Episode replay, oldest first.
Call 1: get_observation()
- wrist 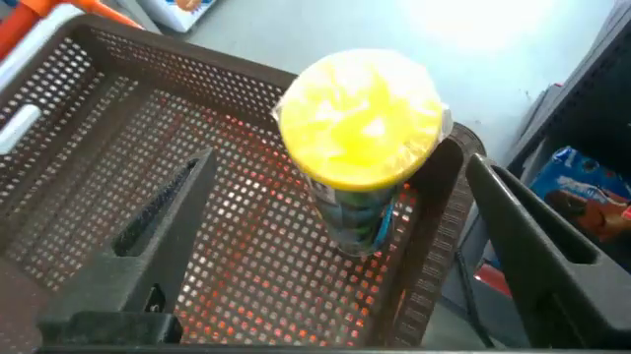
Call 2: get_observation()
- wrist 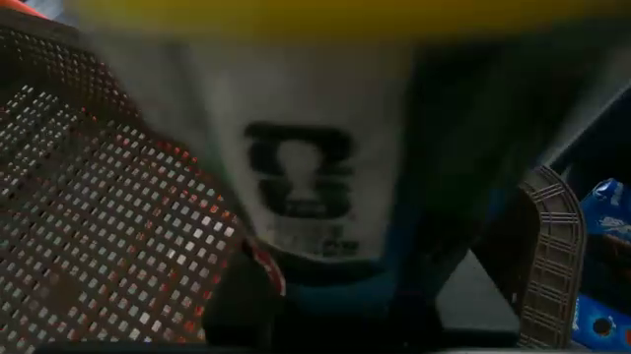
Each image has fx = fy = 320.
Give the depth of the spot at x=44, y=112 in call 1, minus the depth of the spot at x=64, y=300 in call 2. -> 6.7 inches
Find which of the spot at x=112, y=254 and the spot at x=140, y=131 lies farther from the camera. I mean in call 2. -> the spot at x=140, y=131
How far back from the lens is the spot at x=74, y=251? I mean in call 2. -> about 10.4 inches
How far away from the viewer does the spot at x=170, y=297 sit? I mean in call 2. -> about 9.3 inches
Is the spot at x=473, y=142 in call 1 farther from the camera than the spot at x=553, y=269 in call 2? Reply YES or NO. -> YES
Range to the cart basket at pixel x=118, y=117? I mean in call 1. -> about 17.5 inches
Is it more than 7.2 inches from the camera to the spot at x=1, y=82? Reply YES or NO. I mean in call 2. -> YES
